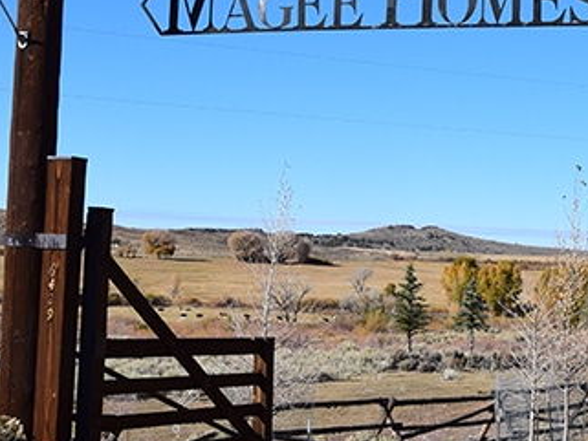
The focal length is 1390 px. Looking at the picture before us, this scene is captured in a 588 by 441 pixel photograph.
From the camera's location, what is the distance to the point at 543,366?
2938cm

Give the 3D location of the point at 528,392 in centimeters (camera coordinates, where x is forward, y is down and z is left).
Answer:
(2509, 313, -425)

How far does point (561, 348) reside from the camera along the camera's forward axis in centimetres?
2837

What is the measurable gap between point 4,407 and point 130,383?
968 mm

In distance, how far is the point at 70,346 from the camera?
1057 centimetres

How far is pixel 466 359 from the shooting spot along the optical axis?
49084mm

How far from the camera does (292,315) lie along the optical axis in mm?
26158

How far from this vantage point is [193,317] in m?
71.3

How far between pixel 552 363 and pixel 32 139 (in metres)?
18.4

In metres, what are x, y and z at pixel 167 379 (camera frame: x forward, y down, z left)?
(11.13, 1.26, 0.99)

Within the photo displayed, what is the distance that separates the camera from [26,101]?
10.5m

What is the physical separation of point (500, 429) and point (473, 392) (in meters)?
14.8

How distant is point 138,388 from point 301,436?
7.48 meters

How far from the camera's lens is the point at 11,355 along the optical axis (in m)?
10.6

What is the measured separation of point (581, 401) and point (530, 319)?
3406 mm

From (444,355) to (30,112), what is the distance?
4084 cm

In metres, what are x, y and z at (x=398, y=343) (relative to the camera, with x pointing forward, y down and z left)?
(59.64, 5.26, -4.49)

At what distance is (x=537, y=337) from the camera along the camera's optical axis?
27.4 m
